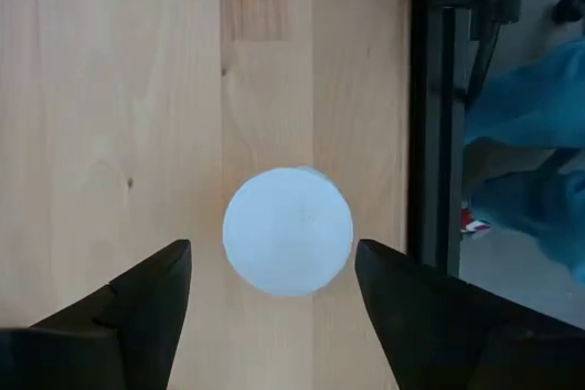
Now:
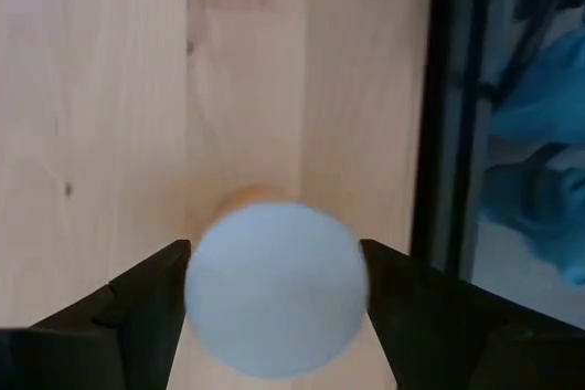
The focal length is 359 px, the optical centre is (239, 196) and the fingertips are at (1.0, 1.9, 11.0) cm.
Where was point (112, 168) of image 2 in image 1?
[163, 166]
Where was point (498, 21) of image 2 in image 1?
[462, 36]
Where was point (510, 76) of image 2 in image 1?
[474, 82]
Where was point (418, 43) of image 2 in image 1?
[402, 60]
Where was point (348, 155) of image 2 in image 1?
[350, 151]
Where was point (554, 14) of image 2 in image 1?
[497, 34]
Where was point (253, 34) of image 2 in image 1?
[272, 58]
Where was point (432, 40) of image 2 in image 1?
[413, 56]
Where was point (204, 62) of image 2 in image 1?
[235, 80]
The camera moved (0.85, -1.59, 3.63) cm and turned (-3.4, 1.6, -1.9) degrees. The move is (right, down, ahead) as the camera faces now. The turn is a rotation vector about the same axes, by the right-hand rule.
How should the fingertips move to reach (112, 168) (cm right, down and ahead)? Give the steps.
In image 1: (163, 166)
Lens distortion: small
Without the rotation = (163, 166) rotated by (3.4, -1.6, 1.9) degrees = (153, 141)
Shift in x = 153 - 112 = 41 px
Pixels from centre = 153 - 239 = -86 px
Depth = (focal length × move right - pixels from centre × move ahead) / shift = (359 × 0.85 - (-86) × 3.63) / 41 = (305.15 - (-312.18)) / 41 = 617.33 / 41 = 15.1 cm
Right of the camera = (x - centre x) × depth / focal length = (112 - 239) × 15.1 / 359 = -5.3 cm
Down from the camera = (y - centre y) × depth / focal length = (168 - 196) × 15.1 / 359 = -1.2 cm
Offset = (right, down, depth) - fingertips = (-5.3, -1.2, 15.1) - (1.0, 1.9, 11.0) = (-6.3, -3.1, 4.1) cm
Between the fingers? no
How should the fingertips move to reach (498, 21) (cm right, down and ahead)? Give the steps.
In image 1: (462, 36)
Lens distortion: small
Without the rotation = (462, 36) rotated by (3.4, -1.6, 1.9) degrees = (460, 20)
Shift in x = 460 - 498 = -38 px
Pixels from centre = 460 - 239 = 221 px
Depth = (focal length × move right - pixels from centre × move ahead) / shift = (359 × 0.85 - 221 × 3.63) / (-38) = (305.15 - 802.23) / (-38) = -497.08 / (-38) = 13.1 cm
Right of the camera ≈ 9.6 cm
Down from the camera ≈ -6.5 cm
Offset = (right, down, depth) - fingertips = (9.6, -6.5, 13.1) - (1.0, 1.9, 11.0) = (8.6, -8.4, 2.1) cm
Between the fingers? no
